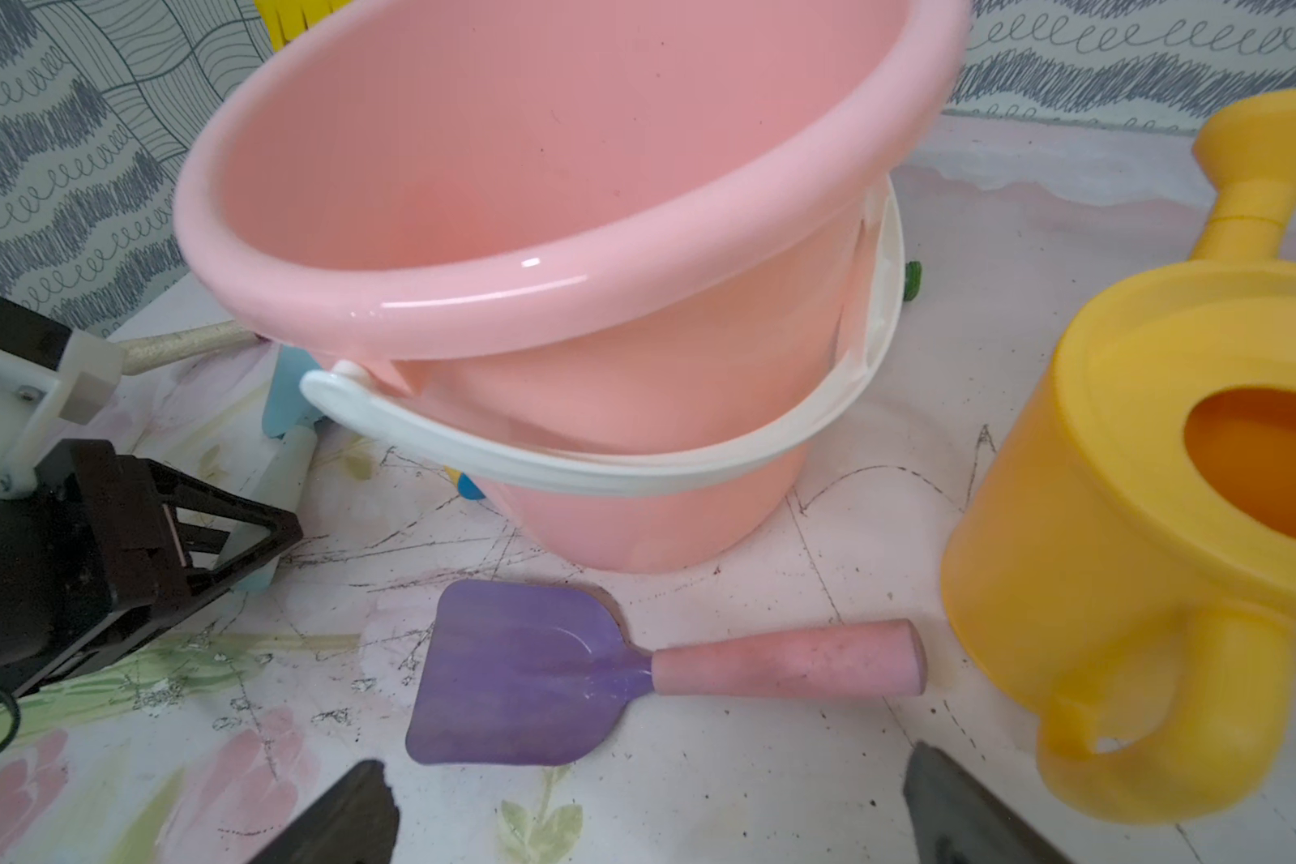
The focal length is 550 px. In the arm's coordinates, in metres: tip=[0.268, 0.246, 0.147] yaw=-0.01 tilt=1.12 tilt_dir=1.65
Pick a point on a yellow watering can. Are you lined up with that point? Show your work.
Yellow watering can: at (1188, 552)
Going straight down, the gripper lands at: (707, 855)
Error right in the image: about 0.115 m
Error up in the image: about 0.041 m
Image right, in the arm's axes = (cos(yaw), sin(yaw)) = (cos(-0.01), sin(-0.01)) = (1.000, -0.010)
Image up, in the arm's axes = (-sin(yaw), cos(yaw)) = (0.010, 1.000)
Move = error right * image right + error up * image up = 0.115 * (1.000, -0.010) + 0.041 * (0.010, 1.000) = (0.115, 0.040) m
Goal = tip + move = (0.268, 0.246) + (0.115, 0.040) = (0.383, 0.286) m
Length of the move = sqrt(0.115^2 + 0.040^2) = 0.122 m
Lined up (within 0.02 m)? 0.122 >= 0.02, so no
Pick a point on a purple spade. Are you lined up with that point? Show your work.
Purple spade: at (534, 673)
Going straight down, the gripper lands at: (707, 855)
Error right in the image: about -0.072 m
Error up in the image: about 0.062 m
Image right, in the arm's axes = (cos(yaw), sin(yaw)) = (cos(-0.01), sin(-0.01)) = (1.000, -0.010)
Image up, in the arm's axes = (-sin(yaw), cos(yaw)) = (0.010, 1.000)
Move = error right * image right + error up * image up = -0.072 * (1.000, -0.010) + 0.062 * (0.010, 1.000) = (-0.071, 0.063) m
Goal = tip + move = (0.268, 0.246) + (-0.071, 0.063) = (0.197, 0.309) m
Length of the move = sqrt((-0.071)^2 + 0.063^2) = 0.095 m
Lined up (within 0.02 m)? 0.095 >= 0.02, so no
